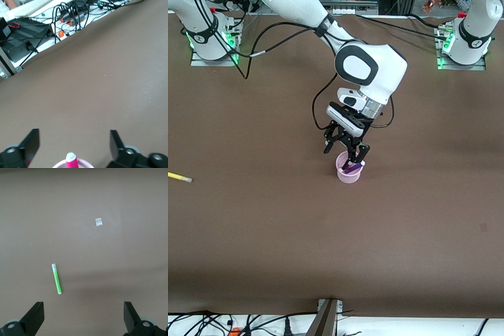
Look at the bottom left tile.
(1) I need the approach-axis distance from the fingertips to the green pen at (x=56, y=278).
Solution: Around 0.40 m.
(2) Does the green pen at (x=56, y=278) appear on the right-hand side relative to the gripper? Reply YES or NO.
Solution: NO.
